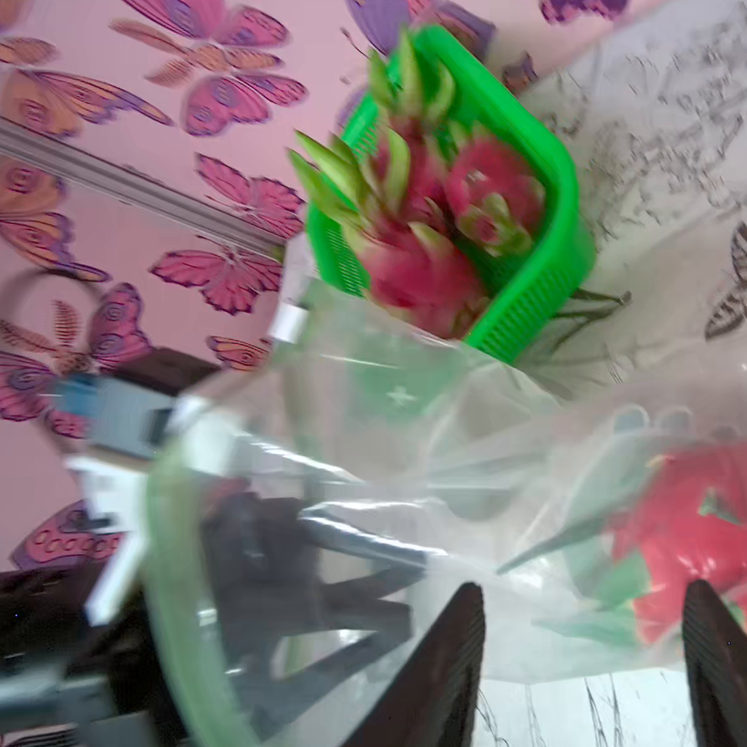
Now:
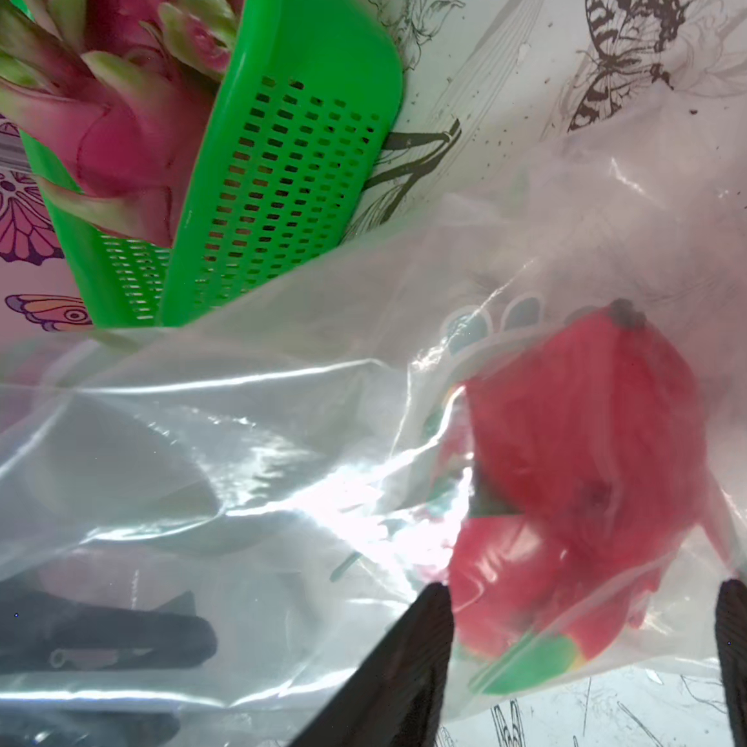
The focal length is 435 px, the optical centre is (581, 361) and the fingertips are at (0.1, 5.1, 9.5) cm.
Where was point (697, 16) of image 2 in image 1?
out of view
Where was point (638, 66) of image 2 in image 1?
out of view
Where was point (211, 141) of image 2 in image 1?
[506, 297]
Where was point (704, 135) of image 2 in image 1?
out of view
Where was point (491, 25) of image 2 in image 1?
[662, 241]
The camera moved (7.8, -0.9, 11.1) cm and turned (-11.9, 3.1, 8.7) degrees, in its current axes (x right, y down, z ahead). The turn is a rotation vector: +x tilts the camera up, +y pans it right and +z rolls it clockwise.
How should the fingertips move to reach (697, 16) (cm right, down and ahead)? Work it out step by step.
In image 1: out of view, so can't triangulate
Depth ≈ 18.3 cm
Right of the camera ≈ 4.9 cm
Down from the camera ≈ -13.5 cm
From the fingertips = (right, down, depth) - fingertips = (4.9, -13.5, 18.3) - (0.1, 5.1, 9.5) = (4.8, -18.6, 8.8) cm
Between the fingers? no
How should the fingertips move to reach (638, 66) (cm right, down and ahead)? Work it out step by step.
In image 1: out of view, so can't triangulate
Depth ≈ 19.6 cm
Right of the camera ≈ 2.6 cm
Down from the camera ≈ -12.4 cm
From the fingertips = (right, down, depth) - fingertips = (2.6, -12.4, 19.6) - (0.1, 5.1, 9.5) = (2.5, -17.5, 10.1) cm
Between the fingers? no
